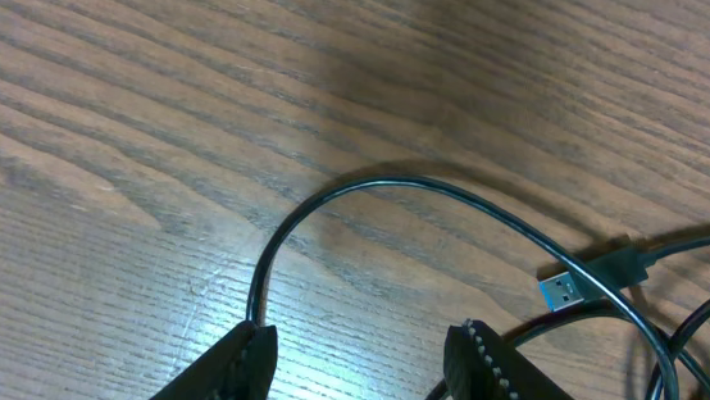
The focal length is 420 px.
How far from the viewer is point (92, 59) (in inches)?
6.11

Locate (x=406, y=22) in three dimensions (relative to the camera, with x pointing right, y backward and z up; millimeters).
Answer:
(20, -156, 67)

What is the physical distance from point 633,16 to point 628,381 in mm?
148

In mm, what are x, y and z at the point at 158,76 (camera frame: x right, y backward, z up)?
(-74, -156, 46)

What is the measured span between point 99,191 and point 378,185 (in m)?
0.107

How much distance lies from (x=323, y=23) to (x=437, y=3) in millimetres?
44

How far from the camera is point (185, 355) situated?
0.546ft

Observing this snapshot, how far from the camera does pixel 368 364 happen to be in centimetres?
16.8

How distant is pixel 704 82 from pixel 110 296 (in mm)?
248

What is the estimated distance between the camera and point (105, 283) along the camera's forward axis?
0.163 m

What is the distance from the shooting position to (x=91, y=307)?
0.164 metres

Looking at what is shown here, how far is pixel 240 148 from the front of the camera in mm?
159

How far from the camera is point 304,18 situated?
15.5 cm

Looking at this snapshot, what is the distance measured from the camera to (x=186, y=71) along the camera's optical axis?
0.512ft
